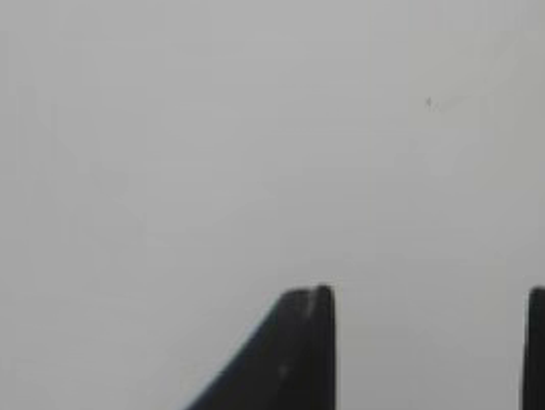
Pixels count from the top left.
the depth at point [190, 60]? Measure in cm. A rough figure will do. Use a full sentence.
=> Measured from the camera, point [190, 60] is 54 cm away.
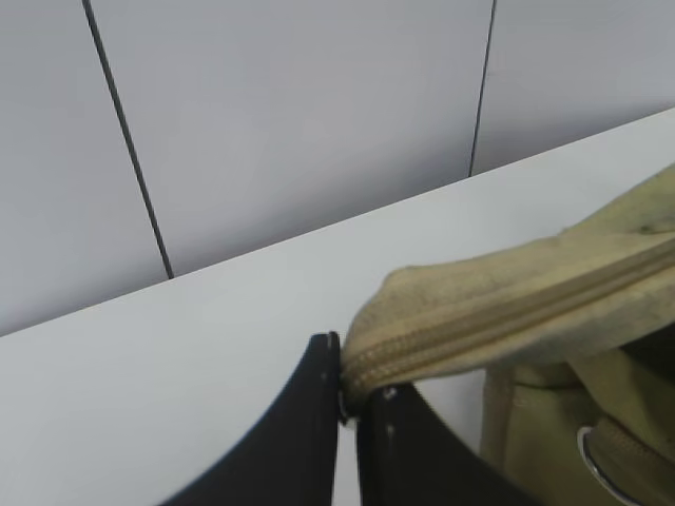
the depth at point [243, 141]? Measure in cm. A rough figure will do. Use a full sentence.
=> Measured from the camera, point [243, 141] is 47 cm away.
